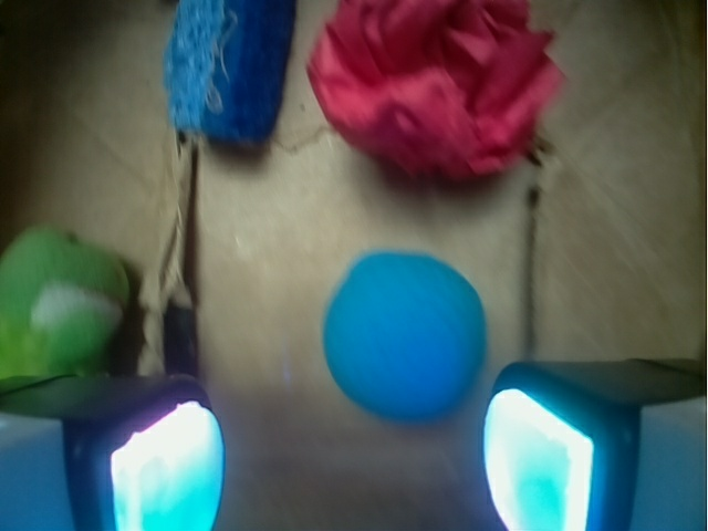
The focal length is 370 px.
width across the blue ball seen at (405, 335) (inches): 1.5
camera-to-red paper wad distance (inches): 2.7
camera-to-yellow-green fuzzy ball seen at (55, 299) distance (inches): 3.2
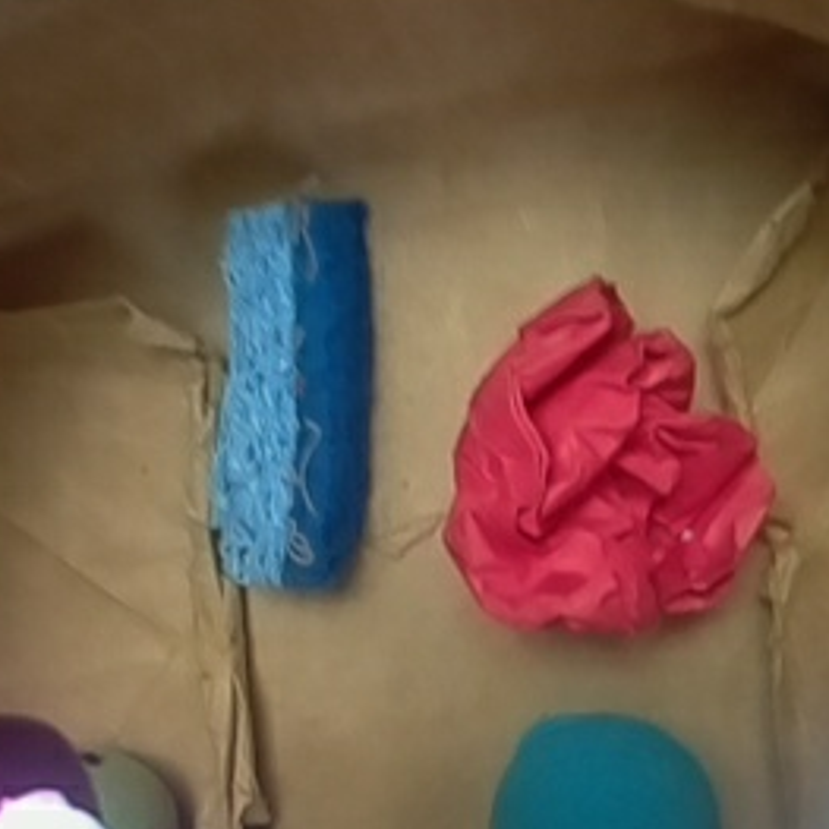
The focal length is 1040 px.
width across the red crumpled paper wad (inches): 2.1
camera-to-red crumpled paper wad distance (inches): 6.6
